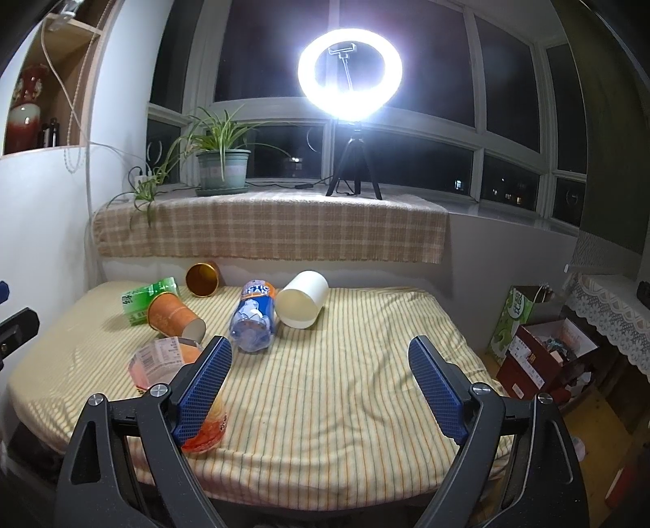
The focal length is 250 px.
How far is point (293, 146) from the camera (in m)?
1.152
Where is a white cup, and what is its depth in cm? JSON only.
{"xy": [299, 303], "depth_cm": 38.5}
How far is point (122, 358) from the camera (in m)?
0.277
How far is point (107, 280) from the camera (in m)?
0.534
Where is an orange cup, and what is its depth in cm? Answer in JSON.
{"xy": [167, 316], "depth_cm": 31.5}
